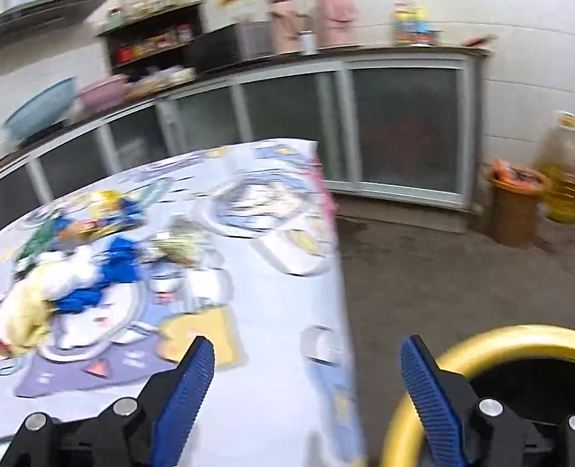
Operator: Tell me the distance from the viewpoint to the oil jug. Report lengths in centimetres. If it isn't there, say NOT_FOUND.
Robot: 107.8
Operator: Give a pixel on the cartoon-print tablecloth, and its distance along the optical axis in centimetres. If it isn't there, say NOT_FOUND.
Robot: [254, 433], 17.5 centimeters
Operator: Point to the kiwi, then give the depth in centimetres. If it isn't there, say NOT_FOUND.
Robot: NOT_FOUND
